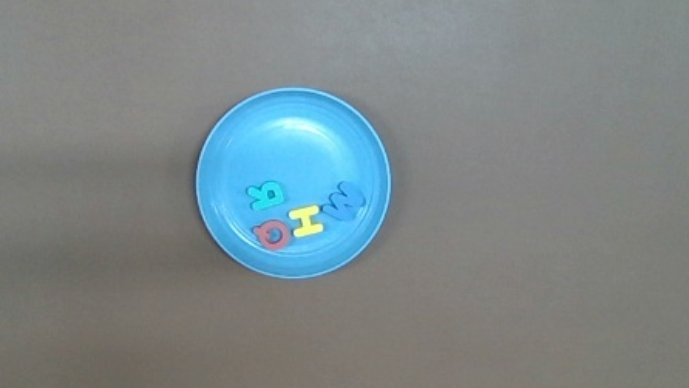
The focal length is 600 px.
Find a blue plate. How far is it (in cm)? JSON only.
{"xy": [294, 127], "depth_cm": 61.3}
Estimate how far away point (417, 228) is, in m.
0.641
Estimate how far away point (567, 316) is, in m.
0.659
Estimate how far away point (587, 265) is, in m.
0.648
